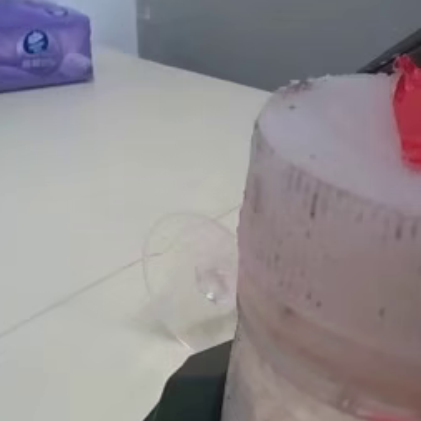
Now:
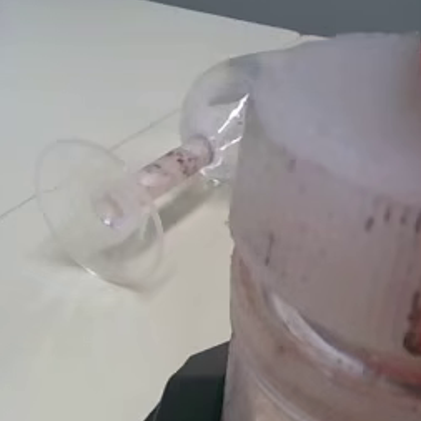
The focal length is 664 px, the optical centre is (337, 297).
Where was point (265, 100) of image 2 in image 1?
moved
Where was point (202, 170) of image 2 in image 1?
hidden
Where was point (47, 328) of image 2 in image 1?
[143, 399]
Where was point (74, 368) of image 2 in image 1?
out of view
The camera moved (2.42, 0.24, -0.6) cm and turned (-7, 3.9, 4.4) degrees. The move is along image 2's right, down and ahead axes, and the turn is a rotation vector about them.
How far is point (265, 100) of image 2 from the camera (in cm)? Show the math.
Same point in image 1: it moved, so can't triangulate
Estimated depth ≈ 6.0 cm
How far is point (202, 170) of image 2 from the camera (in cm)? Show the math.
Same point in image 1: hidden, so can't triangulate
Estimated depth ≈ 34.6 cm
